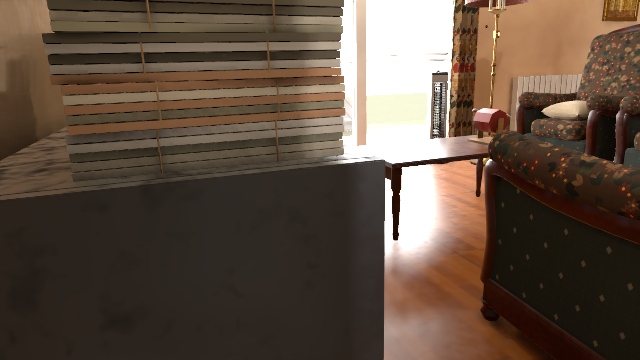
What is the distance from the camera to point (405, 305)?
5.231 ft

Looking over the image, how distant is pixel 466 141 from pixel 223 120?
2398 millimetres

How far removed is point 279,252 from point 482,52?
4.720 m

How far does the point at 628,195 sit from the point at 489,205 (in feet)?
1.638

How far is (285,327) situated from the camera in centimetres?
46.7

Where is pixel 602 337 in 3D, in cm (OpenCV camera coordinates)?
(68.8, 38.3, 103.6)

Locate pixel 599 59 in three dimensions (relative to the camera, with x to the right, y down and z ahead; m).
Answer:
(2.204, -0.950, 3.356)

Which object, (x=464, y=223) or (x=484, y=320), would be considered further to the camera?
(x=464, y=223)

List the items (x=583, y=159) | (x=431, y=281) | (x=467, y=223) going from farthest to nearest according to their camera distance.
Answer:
(x=467, y=223) → (x=431, y=281) → (x=583, y=159)

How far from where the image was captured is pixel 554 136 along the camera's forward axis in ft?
10.363

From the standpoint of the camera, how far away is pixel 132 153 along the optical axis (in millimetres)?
419

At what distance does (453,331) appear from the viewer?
1.427 metres

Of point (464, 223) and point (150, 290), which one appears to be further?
point (464, 223)

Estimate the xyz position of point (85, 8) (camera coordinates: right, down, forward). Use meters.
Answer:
(-0.206, -0.150, 0.373)

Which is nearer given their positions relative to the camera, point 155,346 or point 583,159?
point 155,346

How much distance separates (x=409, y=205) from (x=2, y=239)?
256.6cm

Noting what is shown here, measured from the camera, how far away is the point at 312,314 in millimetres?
475

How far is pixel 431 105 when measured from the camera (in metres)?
3.885

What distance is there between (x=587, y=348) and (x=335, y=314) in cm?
92.8

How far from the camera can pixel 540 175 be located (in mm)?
1134

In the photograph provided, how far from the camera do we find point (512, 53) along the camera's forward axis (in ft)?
15.435

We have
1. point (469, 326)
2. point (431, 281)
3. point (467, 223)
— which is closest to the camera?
point (469, 326)

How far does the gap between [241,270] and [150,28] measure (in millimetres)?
248
